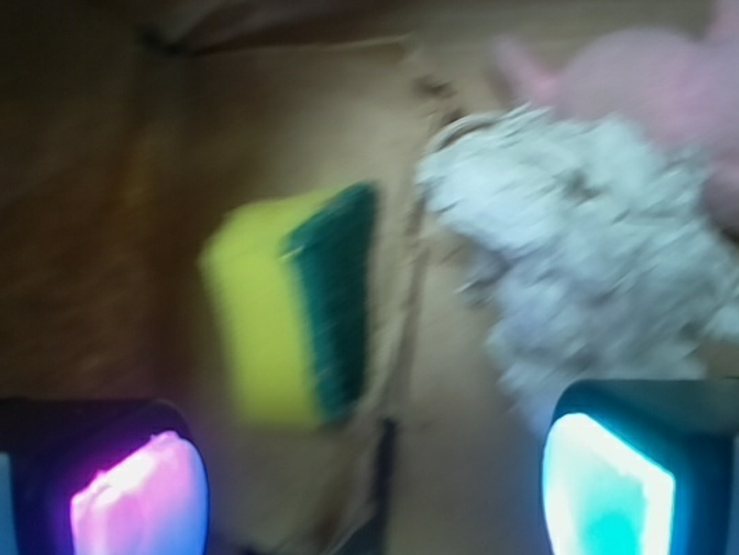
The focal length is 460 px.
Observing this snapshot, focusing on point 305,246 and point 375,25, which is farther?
point 375,25

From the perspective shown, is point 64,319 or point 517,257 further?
point 64,319

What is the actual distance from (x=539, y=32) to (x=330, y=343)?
100 millimetres

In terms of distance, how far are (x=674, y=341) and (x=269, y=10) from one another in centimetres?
13.2

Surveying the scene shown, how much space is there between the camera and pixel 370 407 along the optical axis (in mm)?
118

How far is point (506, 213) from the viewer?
0.072 m

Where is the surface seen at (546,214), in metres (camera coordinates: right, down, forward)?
(0.027, -0.010, 0.070)

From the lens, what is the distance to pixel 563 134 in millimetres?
75

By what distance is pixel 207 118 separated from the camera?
0.144 metres

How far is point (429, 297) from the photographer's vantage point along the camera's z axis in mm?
126

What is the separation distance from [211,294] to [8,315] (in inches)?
2.19

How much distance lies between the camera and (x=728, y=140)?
0.271 ft

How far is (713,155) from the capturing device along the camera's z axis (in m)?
0.084

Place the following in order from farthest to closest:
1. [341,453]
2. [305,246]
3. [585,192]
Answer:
[341,453] → [305,246] → [585,192]

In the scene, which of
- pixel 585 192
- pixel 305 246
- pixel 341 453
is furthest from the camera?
pixel 341 453

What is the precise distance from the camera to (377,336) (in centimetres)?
12.4

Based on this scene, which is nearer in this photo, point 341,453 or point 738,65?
point 738,65

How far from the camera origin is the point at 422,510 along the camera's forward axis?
0.128 meters

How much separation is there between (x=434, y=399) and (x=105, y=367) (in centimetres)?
10.2

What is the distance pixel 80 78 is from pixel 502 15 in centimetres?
11.5

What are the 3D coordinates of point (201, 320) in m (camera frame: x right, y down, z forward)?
(-0.054, 0.014, 0.146)

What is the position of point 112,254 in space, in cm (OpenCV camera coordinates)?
(-8.0, -0.7, 13.8)

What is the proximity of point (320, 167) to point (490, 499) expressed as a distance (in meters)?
0.104
